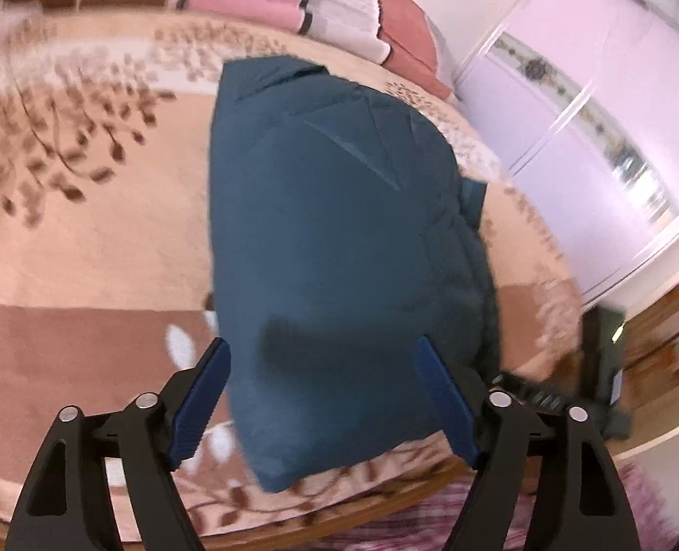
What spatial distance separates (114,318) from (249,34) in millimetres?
745

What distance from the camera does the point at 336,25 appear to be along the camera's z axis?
74.0cm

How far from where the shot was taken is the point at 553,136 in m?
1.236

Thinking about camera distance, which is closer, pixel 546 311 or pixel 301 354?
pixel 301 354

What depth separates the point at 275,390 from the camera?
0.442ft

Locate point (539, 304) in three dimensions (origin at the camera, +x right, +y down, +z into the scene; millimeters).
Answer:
(405, 61, 509)

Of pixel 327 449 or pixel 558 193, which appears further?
pixel 558 193

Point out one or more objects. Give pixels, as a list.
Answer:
- dark teal puffer jacket (342, 256)

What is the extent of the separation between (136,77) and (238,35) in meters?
0.370

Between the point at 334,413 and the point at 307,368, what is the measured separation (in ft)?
0.084

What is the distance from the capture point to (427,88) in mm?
1011

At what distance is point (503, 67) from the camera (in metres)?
1.393

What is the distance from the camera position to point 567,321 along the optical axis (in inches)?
22.78

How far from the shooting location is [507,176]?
89.7cm

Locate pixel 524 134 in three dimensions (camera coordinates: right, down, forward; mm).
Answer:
(1112, -816, 1381)

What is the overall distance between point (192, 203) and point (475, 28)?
2.173m

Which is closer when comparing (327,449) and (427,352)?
(427,352)

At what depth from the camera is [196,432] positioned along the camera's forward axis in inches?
2.90
